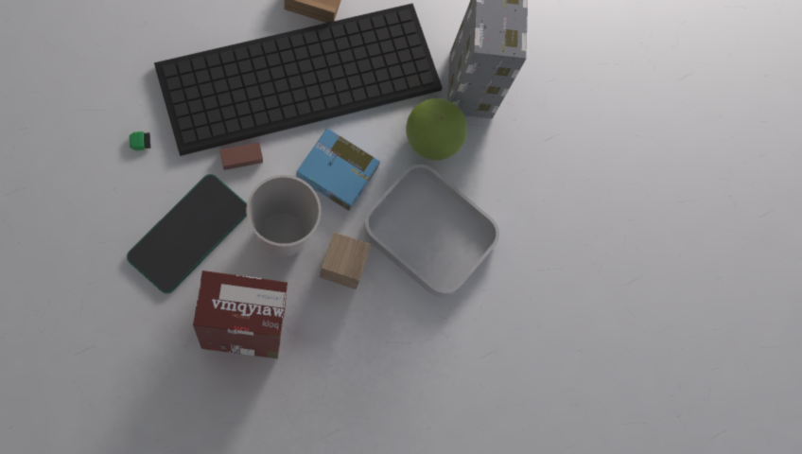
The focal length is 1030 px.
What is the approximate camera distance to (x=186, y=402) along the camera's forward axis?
1240 mm

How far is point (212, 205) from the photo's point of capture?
130.2cm

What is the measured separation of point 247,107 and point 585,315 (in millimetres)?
515

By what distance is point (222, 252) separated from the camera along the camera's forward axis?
129.6 centimetres

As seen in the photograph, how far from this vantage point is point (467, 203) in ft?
4.38

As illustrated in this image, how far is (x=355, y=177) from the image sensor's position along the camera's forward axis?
1.32 m

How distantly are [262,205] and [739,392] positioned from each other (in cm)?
65.7

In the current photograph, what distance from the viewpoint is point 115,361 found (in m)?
1.24

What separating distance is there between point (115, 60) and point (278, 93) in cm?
21.7

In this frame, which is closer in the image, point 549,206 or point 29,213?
point 29,213

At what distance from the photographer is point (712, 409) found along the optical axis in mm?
1321

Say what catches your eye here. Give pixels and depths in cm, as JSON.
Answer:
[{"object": "tray", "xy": [430, 230], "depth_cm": 133.5}, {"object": "cup", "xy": [283, 214], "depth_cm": 131.5}]

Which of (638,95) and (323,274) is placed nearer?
(323,274)

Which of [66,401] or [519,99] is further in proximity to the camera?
[519,99]

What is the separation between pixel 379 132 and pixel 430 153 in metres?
0.09

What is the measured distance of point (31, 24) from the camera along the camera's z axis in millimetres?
1346

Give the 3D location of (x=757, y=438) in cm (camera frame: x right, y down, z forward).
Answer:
(45.6, 27.0, 131.7)

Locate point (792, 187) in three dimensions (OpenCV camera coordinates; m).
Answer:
(0.540, -0.054, 1.422)
